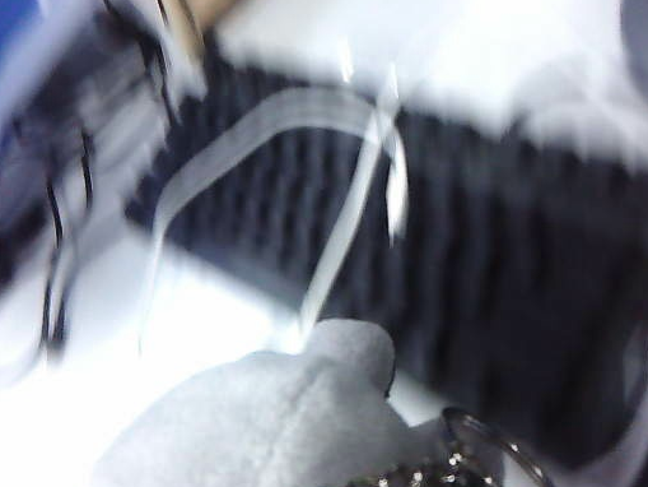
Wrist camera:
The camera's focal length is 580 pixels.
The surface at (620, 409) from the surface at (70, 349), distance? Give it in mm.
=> around 332 mm
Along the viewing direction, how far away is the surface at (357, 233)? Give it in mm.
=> around 271 mm
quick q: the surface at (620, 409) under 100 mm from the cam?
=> nope
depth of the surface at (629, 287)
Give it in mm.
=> around 206 mm
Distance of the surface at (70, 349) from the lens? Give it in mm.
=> around 392 mm
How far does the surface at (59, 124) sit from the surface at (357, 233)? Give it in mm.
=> around 312 mm
